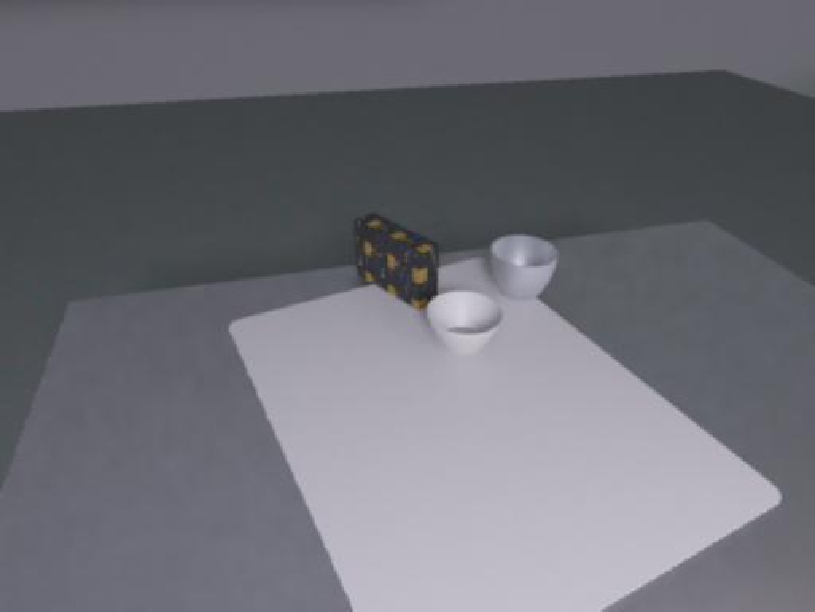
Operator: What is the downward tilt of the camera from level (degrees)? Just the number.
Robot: 34
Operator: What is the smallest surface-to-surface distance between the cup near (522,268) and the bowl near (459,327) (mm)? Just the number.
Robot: 66
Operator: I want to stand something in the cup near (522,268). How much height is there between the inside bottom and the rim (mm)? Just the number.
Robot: 66
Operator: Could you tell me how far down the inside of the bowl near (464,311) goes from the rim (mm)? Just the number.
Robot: 45
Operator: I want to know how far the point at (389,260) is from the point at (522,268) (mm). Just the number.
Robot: 191
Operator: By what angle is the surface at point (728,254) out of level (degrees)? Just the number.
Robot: 0
